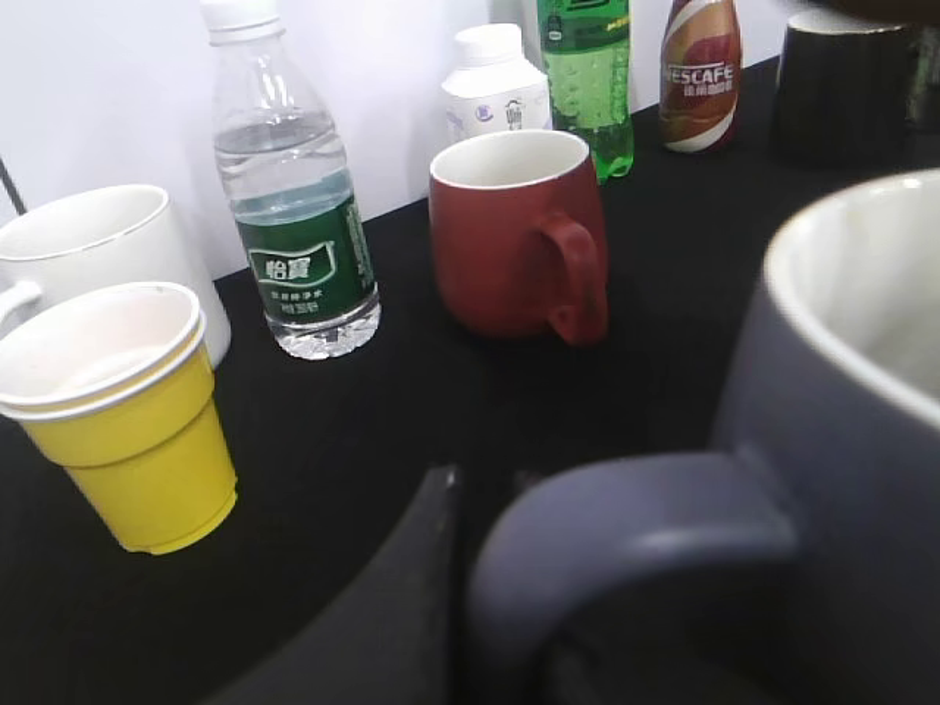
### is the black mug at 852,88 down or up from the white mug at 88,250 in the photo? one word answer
up

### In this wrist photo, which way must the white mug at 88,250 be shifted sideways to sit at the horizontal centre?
right

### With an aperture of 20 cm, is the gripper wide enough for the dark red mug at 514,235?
yes

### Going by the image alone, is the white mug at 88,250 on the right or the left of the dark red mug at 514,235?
left

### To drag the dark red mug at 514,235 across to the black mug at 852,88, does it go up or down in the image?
up

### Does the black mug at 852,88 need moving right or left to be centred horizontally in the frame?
left

